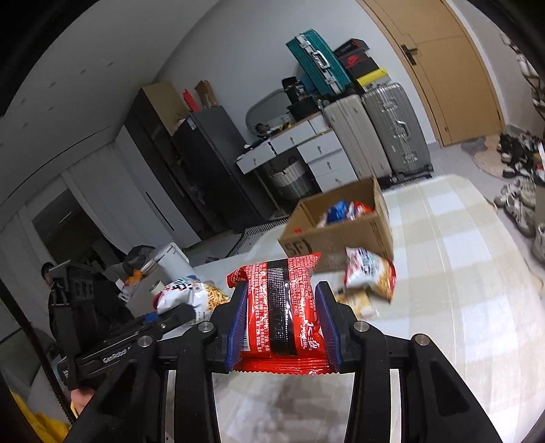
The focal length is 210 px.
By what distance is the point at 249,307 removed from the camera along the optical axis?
0.356 ft

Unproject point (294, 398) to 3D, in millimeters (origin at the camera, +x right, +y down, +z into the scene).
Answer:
(18, 232, 233)

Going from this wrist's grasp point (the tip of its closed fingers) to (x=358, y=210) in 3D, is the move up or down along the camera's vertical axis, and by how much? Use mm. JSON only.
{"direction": "up", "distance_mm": 90}

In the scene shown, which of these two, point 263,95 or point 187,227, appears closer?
point 263,95

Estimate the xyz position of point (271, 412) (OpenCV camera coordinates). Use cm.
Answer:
(-1.5, 25.8, 22.7)

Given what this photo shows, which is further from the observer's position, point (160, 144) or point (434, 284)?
point (160, 144)

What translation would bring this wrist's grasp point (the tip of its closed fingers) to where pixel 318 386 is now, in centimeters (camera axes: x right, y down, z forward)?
(5.1, 17.3, 10.5)

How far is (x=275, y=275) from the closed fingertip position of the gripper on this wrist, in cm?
1.6

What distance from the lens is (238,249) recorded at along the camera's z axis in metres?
2.343

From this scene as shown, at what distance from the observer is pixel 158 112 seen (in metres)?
2.161

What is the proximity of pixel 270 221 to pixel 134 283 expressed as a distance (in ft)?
5.537

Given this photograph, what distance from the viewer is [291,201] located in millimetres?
2385

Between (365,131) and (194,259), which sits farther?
(194,259)

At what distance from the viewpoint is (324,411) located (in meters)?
0.197

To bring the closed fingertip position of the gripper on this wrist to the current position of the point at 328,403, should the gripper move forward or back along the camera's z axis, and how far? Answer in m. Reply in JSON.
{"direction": "forward", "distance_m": 0.076}

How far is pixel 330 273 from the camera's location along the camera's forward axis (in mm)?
431

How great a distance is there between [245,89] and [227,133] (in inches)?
25.26

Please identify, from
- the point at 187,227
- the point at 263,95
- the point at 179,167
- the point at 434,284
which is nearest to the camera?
the point at 434,284

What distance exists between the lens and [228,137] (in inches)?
92.65

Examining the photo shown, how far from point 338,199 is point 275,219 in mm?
1988

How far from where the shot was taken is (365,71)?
1.348m

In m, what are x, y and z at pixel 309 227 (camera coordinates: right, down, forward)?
(0.075, -0.025, 0.553)

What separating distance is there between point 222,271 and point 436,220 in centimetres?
93.4

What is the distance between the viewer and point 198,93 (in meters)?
2.262

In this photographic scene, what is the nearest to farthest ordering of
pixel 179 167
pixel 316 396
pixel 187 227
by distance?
1. pixel 316 396
2. pixel 179 167
3. pixel 187 227

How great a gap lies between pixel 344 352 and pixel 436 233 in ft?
1.291

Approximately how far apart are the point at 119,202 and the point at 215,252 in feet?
7.276
